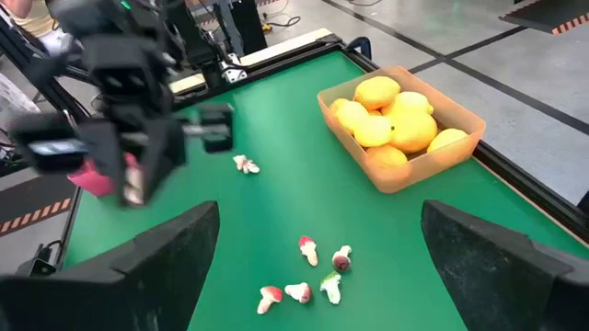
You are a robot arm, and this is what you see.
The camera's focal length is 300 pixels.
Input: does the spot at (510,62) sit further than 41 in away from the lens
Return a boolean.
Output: True
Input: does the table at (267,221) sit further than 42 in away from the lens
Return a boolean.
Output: False
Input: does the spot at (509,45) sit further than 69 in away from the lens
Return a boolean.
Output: True
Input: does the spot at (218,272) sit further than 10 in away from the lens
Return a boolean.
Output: True
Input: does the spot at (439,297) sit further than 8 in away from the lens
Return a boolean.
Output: True
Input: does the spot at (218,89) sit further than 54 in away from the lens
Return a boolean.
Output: False
